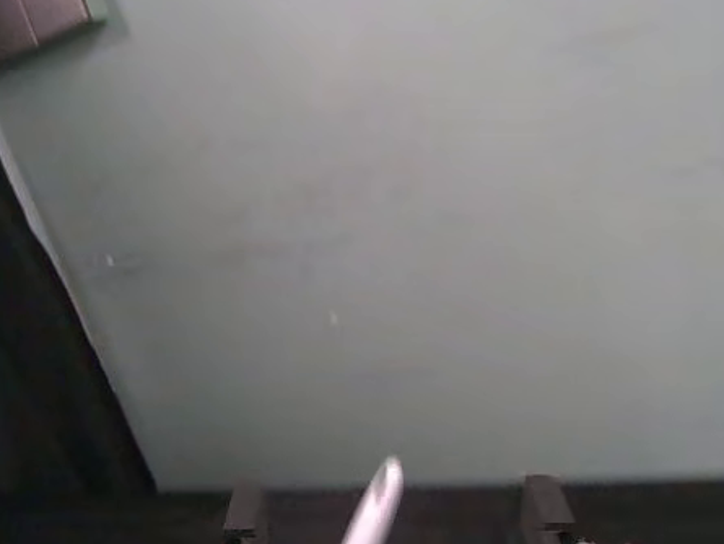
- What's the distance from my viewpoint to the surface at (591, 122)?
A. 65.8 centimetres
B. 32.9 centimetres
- A. 65.8 centimetres
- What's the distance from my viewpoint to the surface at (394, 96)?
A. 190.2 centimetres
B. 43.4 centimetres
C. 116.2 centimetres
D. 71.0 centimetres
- D. 71.0 centimetres
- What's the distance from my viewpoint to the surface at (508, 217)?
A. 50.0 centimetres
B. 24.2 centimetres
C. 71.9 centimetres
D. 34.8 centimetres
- C. 71.9 centimetres
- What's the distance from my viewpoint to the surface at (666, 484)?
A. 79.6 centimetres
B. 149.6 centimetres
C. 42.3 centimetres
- C. 42.3 centimetres
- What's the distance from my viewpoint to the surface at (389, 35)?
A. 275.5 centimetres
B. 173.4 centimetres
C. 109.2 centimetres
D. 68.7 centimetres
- D. 68.7 centimetres
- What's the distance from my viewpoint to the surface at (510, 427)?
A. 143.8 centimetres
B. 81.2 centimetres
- B. 81.2 centimetres
